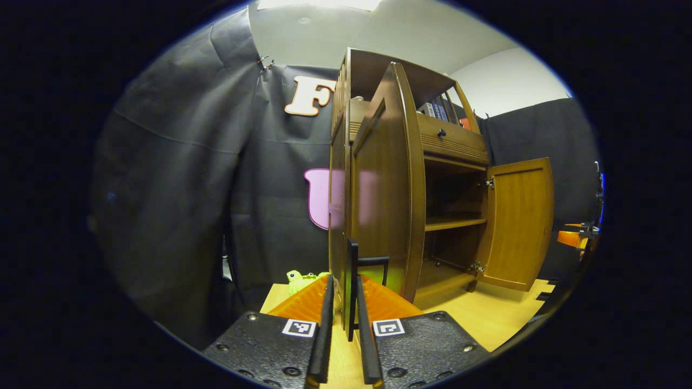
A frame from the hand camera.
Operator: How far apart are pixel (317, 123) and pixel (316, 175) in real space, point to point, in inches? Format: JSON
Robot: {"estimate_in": 9.1}
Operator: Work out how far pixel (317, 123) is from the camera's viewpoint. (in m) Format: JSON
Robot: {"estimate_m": 0.594}
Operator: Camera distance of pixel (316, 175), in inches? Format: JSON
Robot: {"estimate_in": 23.1}
